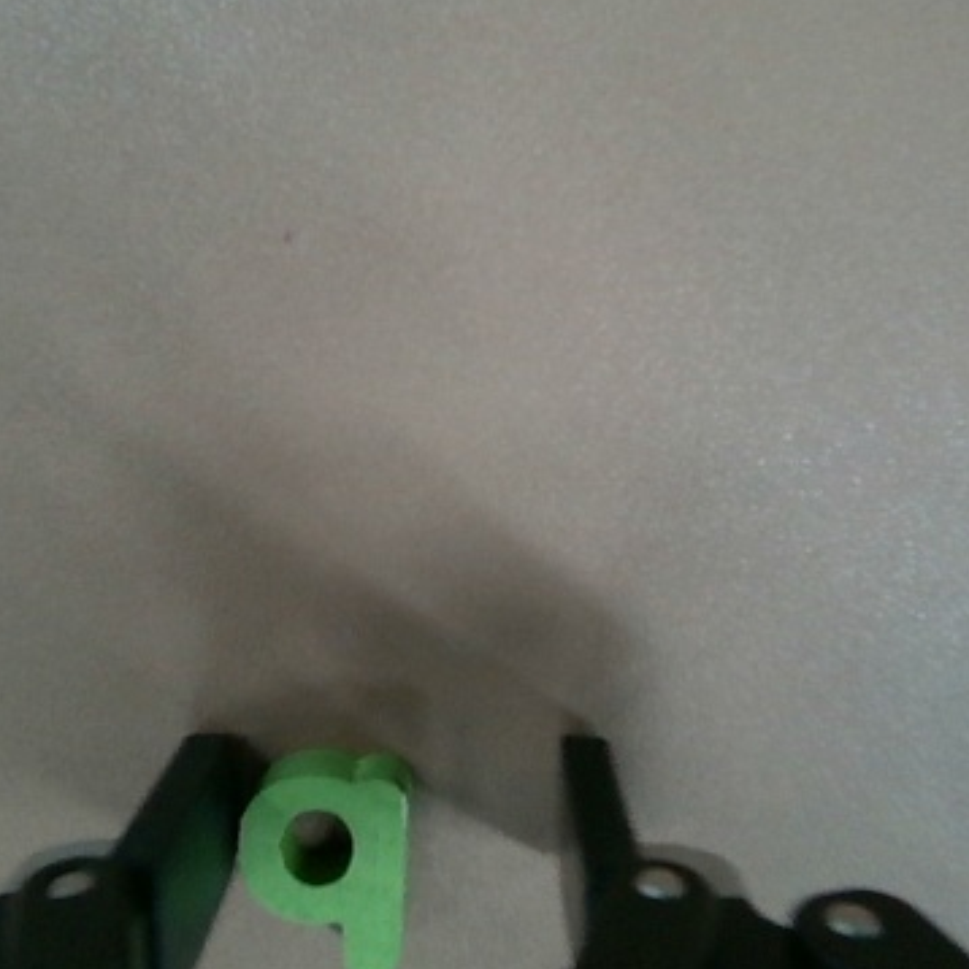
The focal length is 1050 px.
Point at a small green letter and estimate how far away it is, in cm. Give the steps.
Position in the image: (326, 821)
Edges: (239, 860), (404, 866)
Size in the image = √((404 - 239)² + (866 - 860)²) = 165 px
Real size ≈ 2.3 cm
Depth = focal length · real size / size in the image = 1050 · 2.3 / 165 = 14.6 cm
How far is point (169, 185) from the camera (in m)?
0.14
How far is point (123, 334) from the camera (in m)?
0.14
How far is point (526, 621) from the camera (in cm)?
15.1
